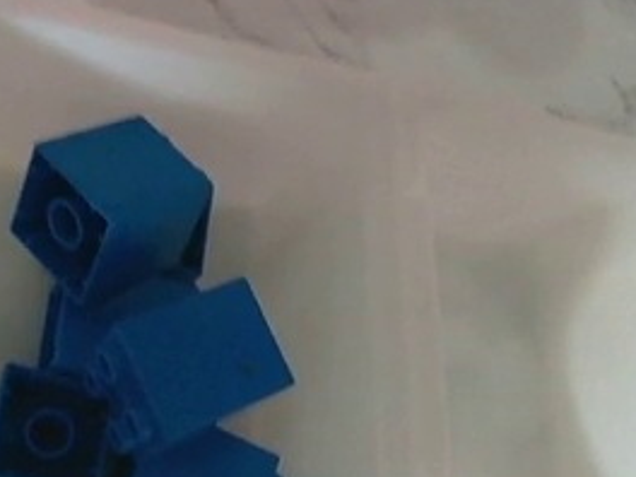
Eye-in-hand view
**Not the pixel distance, the real one: how far is the spot at pixel [121, 466] from the spot at pixel [384, 415]?
Options: 4.6 cm | 7.6 cm**
7.6 cm

**Which one is deeper in the image, the spot at pixel [499, 112] or the spot at pixel [121, 466]?
Options: the spot at pixel [499, 112] | the spot at pixel [121, 466]**
the spot at pixel [499, 112]

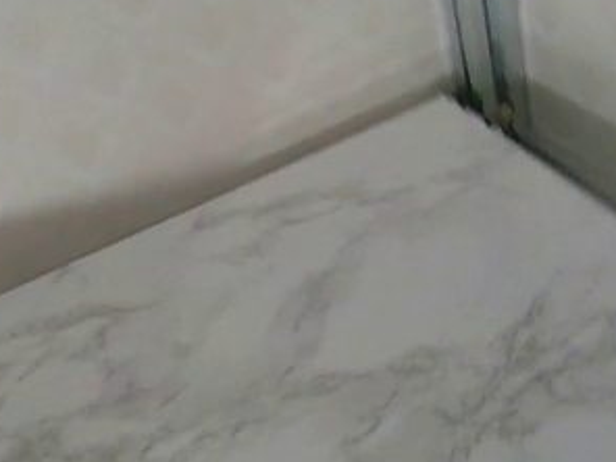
**Not the pixel distance, the real one: how far is the table near [298, 454] from the spot at pixel [396, 411]?
Options: 4.3 cm | 2.1 cm**
4.3 cm

**Which one is deeper in the image, the spot at pixel [252, 248] or the table near [298, 454]?
Options: the table near [298, 454] | the spot at pixel [252, 248]**
the spot at pixel [252, 248]

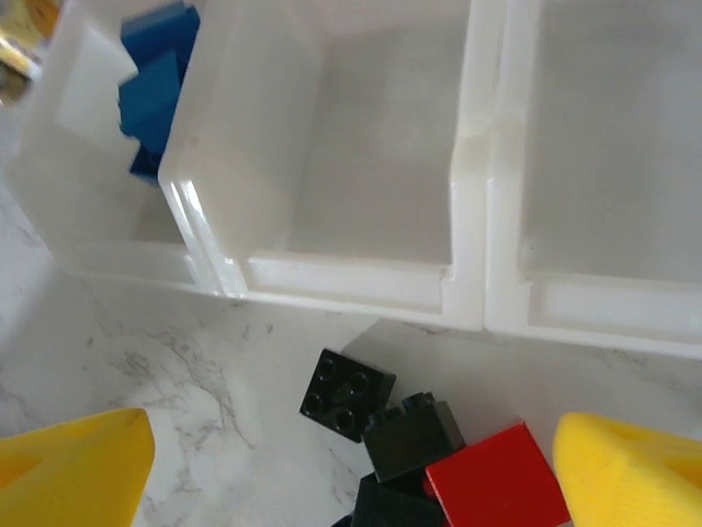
**Not the pixel distance, the real one: how far is the spot at pixel [290, 181] from the red brick near [483, 478]?
Options: 11.9 cm | 16.9 cm**
16.9 cm

**Which one is deeper in the image, the red brick near [483, 478] or the spot at pixel [33, 512]?
Options: the red brick near [483, 478] | the spot at pixel [33, 512]**
the red brick near [483, 478]

